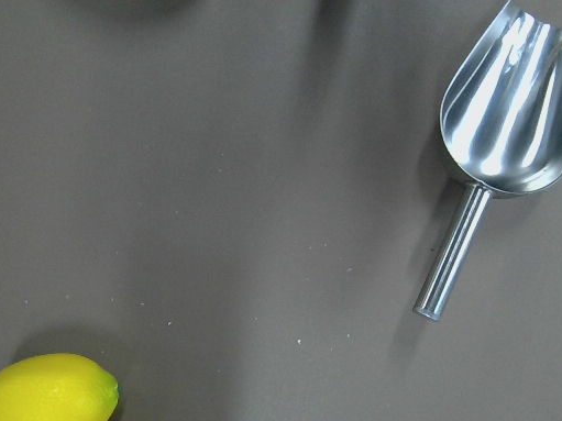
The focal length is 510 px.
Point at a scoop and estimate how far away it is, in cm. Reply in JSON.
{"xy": [513, 107], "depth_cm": 35.6}
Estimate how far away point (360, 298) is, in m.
0.38
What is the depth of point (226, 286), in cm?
37.7
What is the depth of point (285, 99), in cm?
37.3
